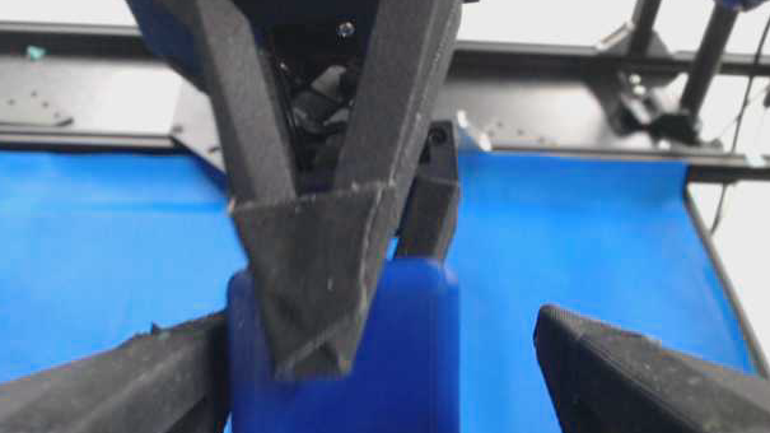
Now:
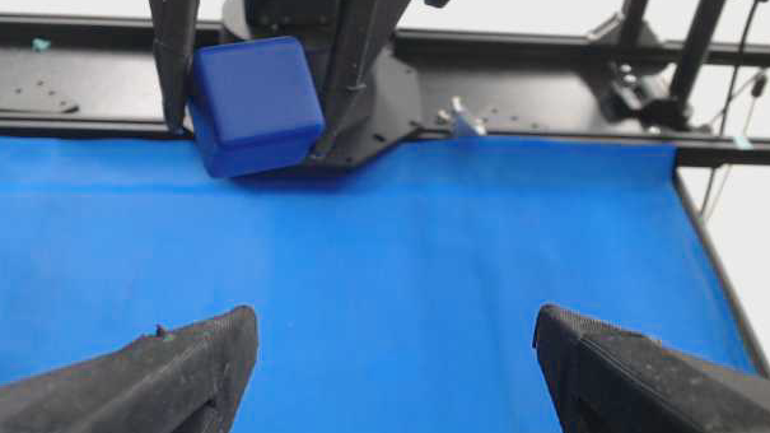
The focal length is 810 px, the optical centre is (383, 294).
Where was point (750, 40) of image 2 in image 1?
[764, 51]
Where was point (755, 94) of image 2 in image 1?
[766, 105]
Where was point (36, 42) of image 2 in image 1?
[30, 51]
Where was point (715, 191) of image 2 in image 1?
[725, 207]
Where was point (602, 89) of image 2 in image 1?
[611, 101]
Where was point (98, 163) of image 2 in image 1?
[92, 179]
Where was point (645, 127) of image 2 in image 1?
[655, 142]
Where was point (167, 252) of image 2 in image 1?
[161, 273]
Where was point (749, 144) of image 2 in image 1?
[761, 161]
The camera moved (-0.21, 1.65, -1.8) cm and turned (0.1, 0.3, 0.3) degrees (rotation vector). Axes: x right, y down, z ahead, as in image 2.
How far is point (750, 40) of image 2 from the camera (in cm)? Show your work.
In image 1: (764, 51)
Lens distortion: small
Corrected for the turn = (764, 51) rotated by (-0.1, -0.3, -0.3) degrees = (757, 51)
Shift in y = 51 - 40 = 11 px
Pixels from centre = 51 - 294 = -243 px
Depth = (focal length * move down - pixels from centre * move ahead) / shift = (810 * 1.65 - (-243) * (-1.8)) / 11 = (1336.5 - 437.4) / 11 = 899.1 / 11 = 81.7 cm
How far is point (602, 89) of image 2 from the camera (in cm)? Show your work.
In image 1: (611, 101)
Lens distortion: small
Corrected for the turn = (611, 101) rotated by (-0.1, -0.3, -0.3) degrees = (605, 102)
Shift in y = 102 - 89 = 13 px
Pixels from centre = 102 - 294 = -192 px
Depth = (focal length * move down - pixels from centre * move ahead) / shift = (810 * 1.65 - (-192) * (-1.8)) / 13 = (1336.5 - 345.6) / 13 = 990.9 / 13 = 76.2 cm
